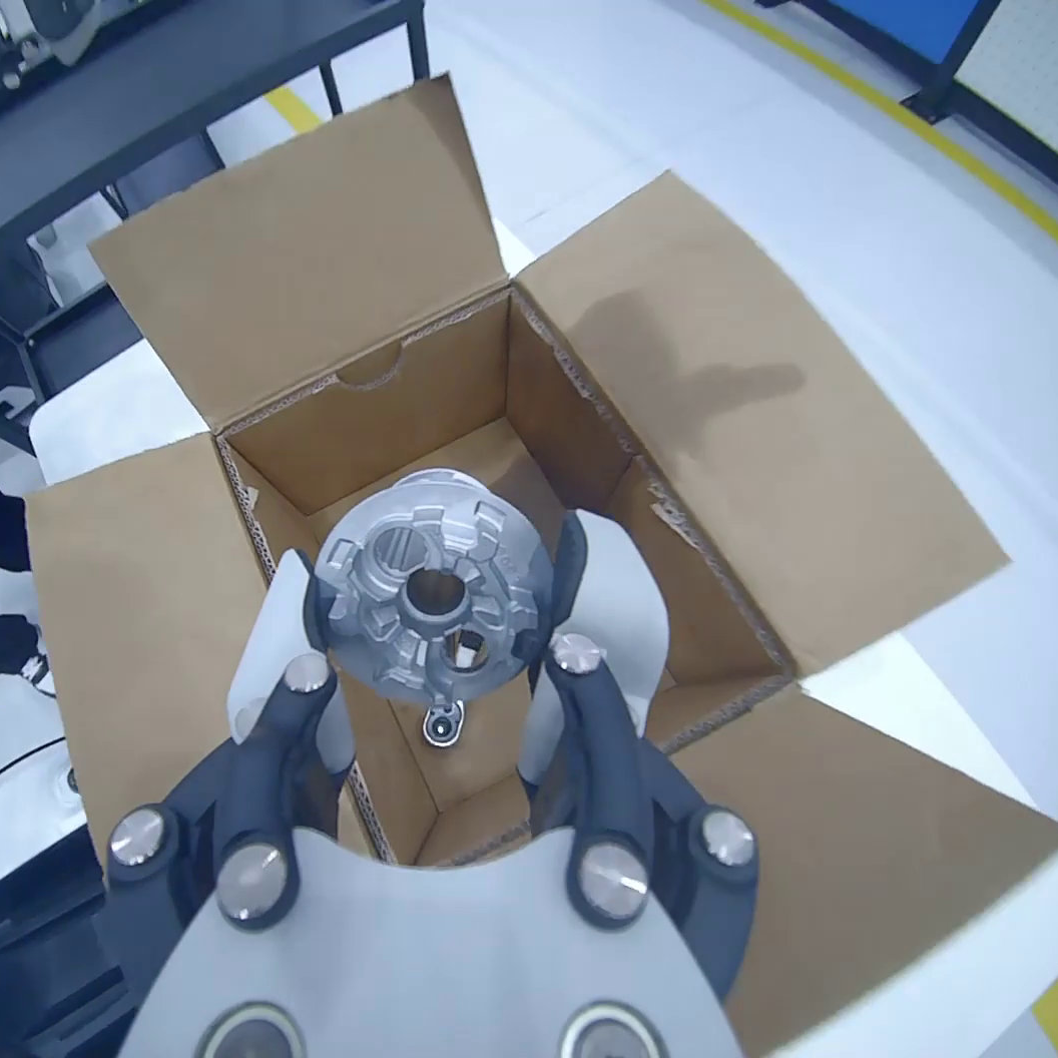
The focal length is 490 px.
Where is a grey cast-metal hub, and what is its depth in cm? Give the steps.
Pixel: (431, 601)
Edge pixels: (379, 492), (490, 692)
Span in pixels = sqrt((490 - 379)^2 + (692 - 492)^2) = 229 px
Real span ≈ 5.4 cm
Depth = focal length * real span / span in pixels = 490 * 5.4 / 229 = 11.6 cm
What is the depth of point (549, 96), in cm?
149.4
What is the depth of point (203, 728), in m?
0.243
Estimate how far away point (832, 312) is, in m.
1.196
